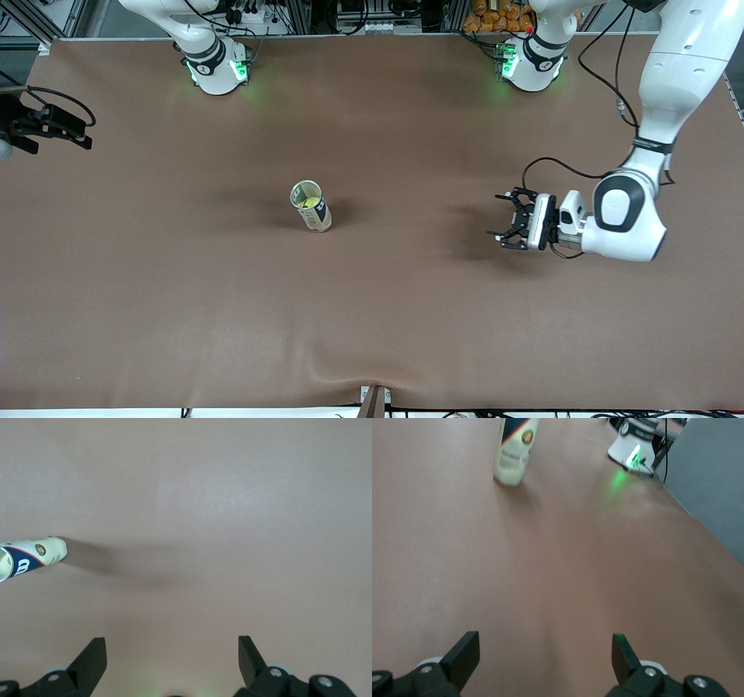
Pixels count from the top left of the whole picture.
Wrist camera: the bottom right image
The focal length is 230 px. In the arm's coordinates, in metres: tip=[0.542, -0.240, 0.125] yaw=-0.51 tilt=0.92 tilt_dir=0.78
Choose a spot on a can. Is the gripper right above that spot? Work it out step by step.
Can: at (515, 448)
Where the gripper would land: (512, 693)
Offset right in the picture ≈ -0.070 m
Offset up in the picture ≈ 0.419 m
Picture right, in the arm's axes = (cos(yaw), sin(yaw)) = (cos(-0.51), sin(-0.51)) = (0.873, -0.488)
Picture up, in the arm's axes = (-sin(yaw), cos(yaw)) = (0.488, 0.873)
Move = offset right × picture right + offset up × picture up = -0.070 × (0.873, -0.488) + 0.419 × (0.488, 0.873) = (0.143, 0.400) m
Target = tip + move = (0.542, -0.240) + (0.143, 0.400) = (0.685, 0.160) m
Distance to move = √(0.143² + 0.400²) = 0.425 m
Lined up (within 0.02 m)? 0.425 ≥ 0.02, so no
